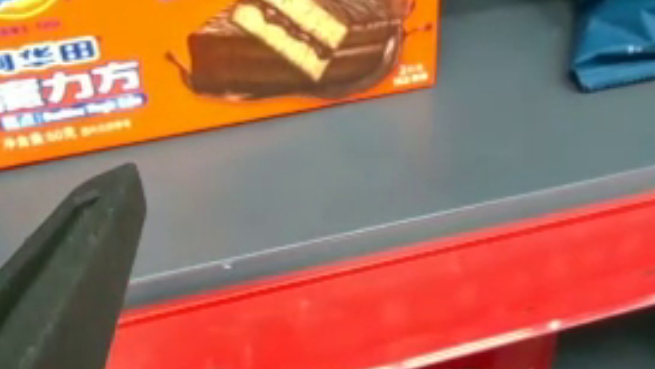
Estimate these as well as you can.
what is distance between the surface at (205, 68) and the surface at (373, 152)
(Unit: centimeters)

6.7 cm

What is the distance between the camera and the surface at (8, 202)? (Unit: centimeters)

27.3 cm

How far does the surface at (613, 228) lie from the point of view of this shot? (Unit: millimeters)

265 mm

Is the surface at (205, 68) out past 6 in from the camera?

yep

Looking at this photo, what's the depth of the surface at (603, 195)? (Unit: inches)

10.7 in

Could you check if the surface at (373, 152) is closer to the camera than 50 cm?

yep

